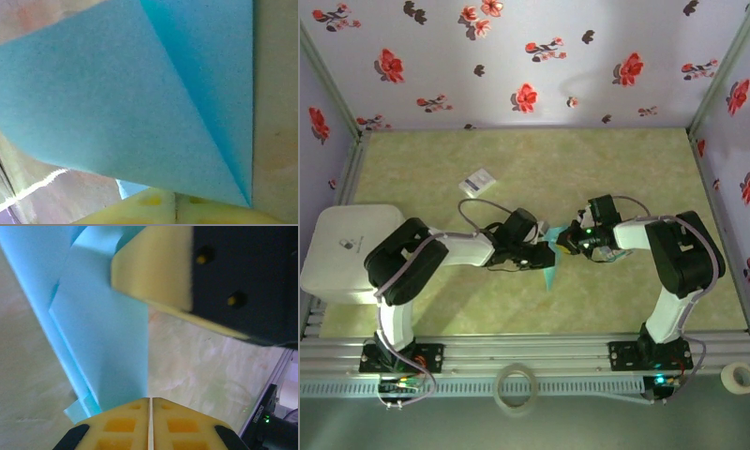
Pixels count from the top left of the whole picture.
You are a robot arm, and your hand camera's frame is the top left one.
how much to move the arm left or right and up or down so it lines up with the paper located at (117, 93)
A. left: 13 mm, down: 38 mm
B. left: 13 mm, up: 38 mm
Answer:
B.
